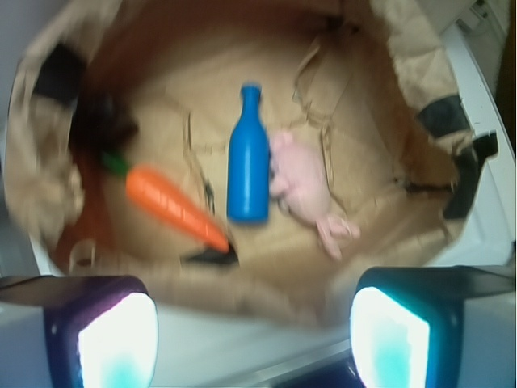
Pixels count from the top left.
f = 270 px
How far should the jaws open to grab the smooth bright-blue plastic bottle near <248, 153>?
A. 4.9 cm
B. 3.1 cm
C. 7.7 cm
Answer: B. 3.1 cm
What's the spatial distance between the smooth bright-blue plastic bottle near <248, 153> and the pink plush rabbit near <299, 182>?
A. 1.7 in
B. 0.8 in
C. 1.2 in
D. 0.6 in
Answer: A. 1.7 in
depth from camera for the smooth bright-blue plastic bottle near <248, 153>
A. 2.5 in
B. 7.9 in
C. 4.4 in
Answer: B. 7.9 in
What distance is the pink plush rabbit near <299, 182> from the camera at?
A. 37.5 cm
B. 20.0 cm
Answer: B. 20.0 cm
